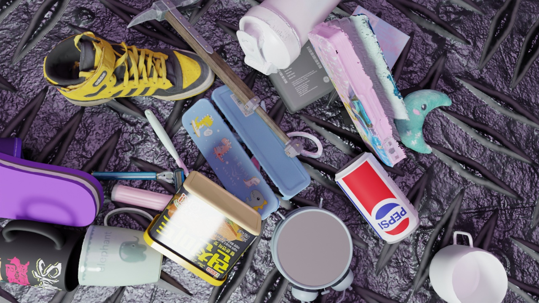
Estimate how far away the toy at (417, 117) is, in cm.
63.1
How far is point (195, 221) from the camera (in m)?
0.51
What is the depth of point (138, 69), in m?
0.52
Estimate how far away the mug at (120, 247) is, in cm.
55.4
